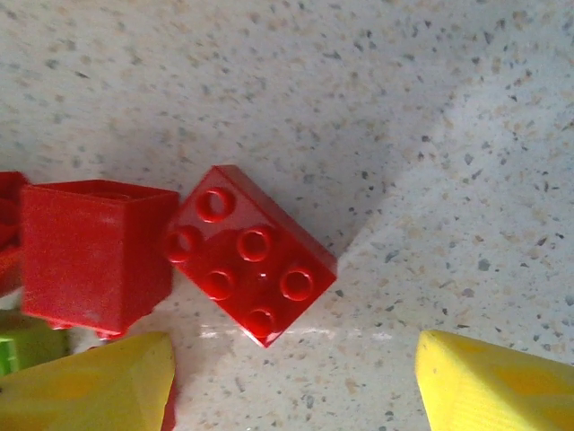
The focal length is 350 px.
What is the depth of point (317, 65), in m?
0.11
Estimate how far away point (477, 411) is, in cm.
6.5
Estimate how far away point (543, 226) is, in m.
0.11
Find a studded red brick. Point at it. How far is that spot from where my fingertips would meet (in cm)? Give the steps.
Where the fingertips would meet: at (293, 349), depth ≈ 9.3 cm
Studded red brick: at (251, 265), depth ≈ 10.1 cm
Forward = object depth - fingertip depth = 10.1 - 9.3 = 0.8 cm
Right of the fingertips ≈ -1.2 cm
Down from the fingertips ≈ -2.1 cm
Total distance = √(forward² + right² + down²) = √(0.8² + (-1.2)² + (-2.1)²) = 2.5 cm
